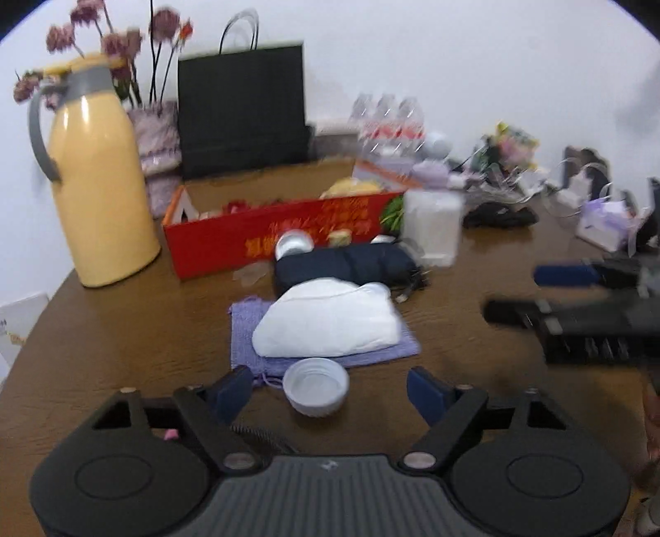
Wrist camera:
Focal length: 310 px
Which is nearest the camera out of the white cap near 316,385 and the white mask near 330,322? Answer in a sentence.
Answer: Of the white cap near 316,385 and the white mask near 330,322, the one in front from the camera's view is the white cap.
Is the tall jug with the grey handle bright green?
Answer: No, it's pale yellow.
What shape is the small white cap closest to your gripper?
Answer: The cap is round.
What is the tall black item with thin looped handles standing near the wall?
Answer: A shopping bag
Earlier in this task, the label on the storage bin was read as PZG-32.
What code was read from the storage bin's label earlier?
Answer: PZG-32
